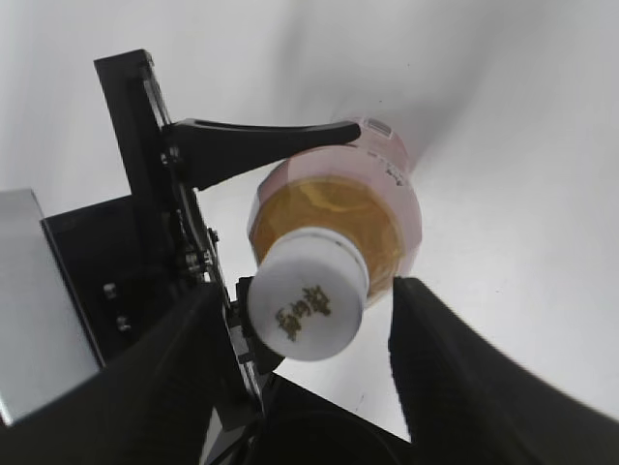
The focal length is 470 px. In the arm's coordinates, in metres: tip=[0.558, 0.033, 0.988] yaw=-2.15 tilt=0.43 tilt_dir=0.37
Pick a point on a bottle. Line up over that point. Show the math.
Bottle: at (387, 194)
Going straight down, the gripper lands at: (316, 304)
Offset right in the image ≈ 0.009 m
Offset up in the image ≈ 0.024 m
Image right, in the arm's axes = (cos(yaw), sin(yaw)) = (cos(-2.15), sin(-2.15)) = (-0.547, -0.837)
Image up, in the arm's axes = (-sin(yaw), cos(yaw)) = (0.837, -0.547)
Move = offset right * image right + offset up * image up = 0.009 * (-0.547, -0.837) + 0.024 * (0.837, -0.547) = (0.015, -0.021) m
Target = tip + move = (0.558, 0.033) + (0.015, -0.021) = (0.573, 0.012) m
Length of the move = sqrt(0.015^2 + (-0.021)^2) = 0.026 m
Already lined up (within 0.02 m)? 0.026 >= 0.02, so no
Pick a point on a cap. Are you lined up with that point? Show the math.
Cap: at (309, 301)
Going straight down, the gripper lands at: (316, 304)
Offset right in the image ≈ -0.002 m
Offset up in the image ≈ 0.001 m
Image right, in the arm's axes = (cos(yaw), sin(yaw)) = (cos(-2.15), sin(-2.15)) = (-0.547, -0.837)
Image up, in the arm's axes = (-sin(yaw), cos(yaw)) = (0.837, -0.547)
Move = offset right * image right + offset up * image up = -0.002 * (-0.547, -0.837) + 0.001 * (0.837, -0.547) = (0.002, 0.001) m
Target = tip + move = (0.558, 0.033) + (0.002, 0.001) = (0.560, 0.034) m
Length of the move = sqrt(0.002^2 + 0.001^2) = 0.002 m
Lined up (within 0.02 m)? 0.002 < 0.02, so yes
